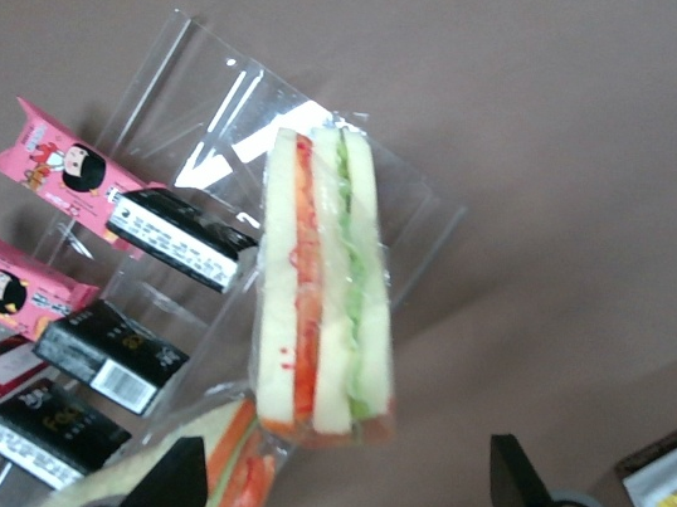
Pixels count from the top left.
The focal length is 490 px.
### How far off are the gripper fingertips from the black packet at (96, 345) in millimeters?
About 201 millimeters from the black packet at (96, 345).

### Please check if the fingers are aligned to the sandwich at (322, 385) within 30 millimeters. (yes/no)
yes

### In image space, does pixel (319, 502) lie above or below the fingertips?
In the shot, pixel (319, 502) is below the fingertips.

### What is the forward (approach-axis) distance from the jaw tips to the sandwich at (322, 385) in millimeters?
That'd be 14 millimeters.

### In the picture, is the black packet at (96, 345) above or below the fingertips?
The black packet at (96, 345) appears above the fingertips in the picture.

